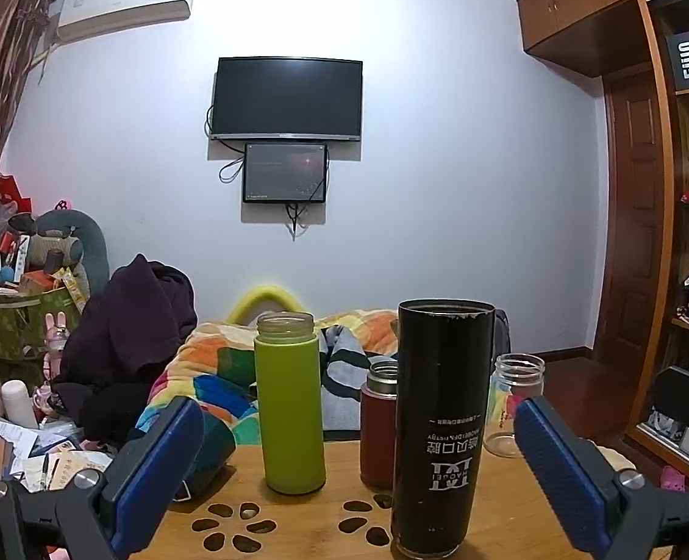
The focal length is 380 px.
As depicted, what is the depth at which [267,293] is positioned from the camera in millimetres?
1864

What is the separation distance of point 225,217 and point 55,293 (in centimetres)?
91.6

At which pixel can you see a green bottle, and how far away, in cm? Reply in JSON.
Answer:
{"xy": [290, 404], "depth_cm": 32.7}

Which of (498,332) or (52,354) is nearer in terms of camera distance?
(52,354)

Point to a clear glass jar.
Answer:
[513,404]

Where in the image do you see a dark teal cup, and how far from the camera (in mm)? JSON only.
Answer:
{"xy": [211, 457], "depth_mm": 328}

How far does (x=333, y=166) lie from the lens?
5.999ft

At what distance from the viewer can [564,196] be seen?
81.97 inches

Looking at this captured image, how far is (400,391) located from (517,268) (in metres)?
2.117

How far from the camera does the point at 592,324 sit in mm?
2256

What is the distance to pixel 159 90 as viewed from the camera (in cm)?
160.2

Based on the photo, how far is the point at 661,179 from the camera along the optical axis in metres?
1.589

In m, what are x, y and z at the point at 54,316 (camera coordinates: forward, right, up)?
(0.950, -0.949, -0.107)

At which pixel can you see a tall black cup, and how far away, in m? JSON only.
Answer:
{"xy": [442, 429], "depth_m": 0.212}

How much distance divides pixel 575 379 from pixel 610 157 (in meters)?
1.528

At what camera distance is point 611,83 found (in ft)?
6.058

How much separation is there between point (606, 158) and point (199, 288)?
270.6 centimetres

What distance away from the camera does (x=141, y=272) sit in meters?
0.965

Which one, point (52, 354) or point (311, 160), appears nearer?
point (52, 354)

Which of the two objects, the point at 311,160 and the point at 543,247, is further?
the point at 543,247

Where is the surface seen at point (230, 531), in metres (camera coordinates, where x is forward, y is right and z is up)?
(0.270, -0.105, -0.223)

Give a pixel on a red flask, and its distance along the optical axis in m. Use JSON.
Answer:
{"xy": [377, 422], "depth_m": 0.340}
